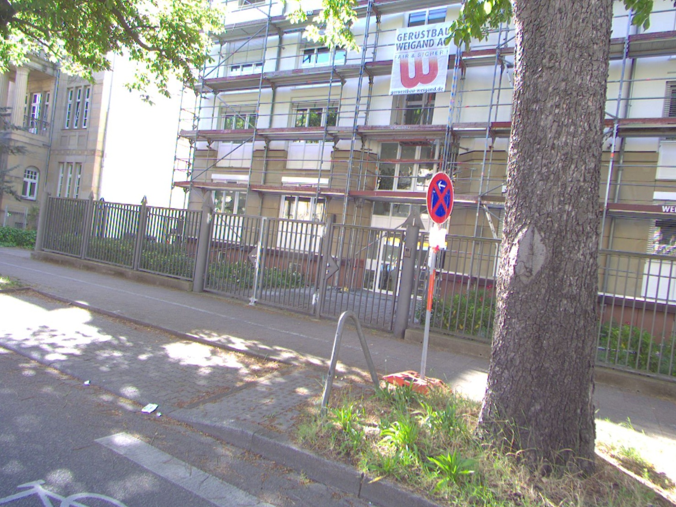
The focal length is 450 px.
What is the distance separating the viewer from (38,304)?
8329 millimetres

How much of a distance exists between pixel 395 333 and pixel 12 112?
2606 cm

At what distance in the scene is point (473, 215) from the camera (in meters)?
13.7

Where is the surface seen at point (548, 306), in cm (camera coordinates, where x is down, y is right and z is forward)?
(36, 148, 316)

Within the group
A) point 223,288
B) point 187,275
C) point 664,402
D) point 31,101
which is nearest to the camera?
point 664,402

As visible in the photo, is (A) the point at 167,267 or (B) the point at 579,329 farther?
(A) the point at 167,267

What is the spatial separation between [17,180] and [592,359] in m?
29.3

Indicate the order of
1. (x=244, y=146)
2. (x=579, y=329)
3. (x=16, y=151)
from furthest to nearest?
(x=16, y=151)
(x=244, y=146)
(x=579, y=329)

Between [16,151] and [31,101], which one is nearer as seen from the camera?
[16,151]

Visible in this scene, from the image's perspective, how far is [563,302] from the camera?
124 inches

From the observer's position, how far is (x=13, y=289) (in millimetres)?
9016

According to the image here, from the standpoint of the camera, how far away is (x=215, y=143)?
63.9 ft

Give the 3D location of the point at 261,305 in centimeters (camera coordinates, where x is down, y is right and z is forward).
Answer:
(116, -174, 1044)

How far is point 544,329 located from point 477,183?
443 inches

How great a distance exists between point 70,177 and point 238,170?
1235 centimetres

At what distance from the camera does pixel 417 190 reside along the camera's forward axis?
16355 mm

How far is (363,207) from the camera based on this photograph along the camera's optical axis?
16.0m

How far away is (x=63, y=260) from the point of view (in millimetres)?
14006

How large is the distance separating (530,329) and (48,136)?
29.9 metres

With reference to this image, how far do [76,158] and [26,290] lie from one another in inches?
717

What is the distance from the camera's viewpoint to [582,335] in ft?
10.3

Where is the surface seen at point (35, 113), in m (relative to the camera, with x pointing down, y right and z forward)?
(-8.57, -19.20, 29.30)

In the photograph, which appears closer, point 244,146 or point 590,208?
point 590,208
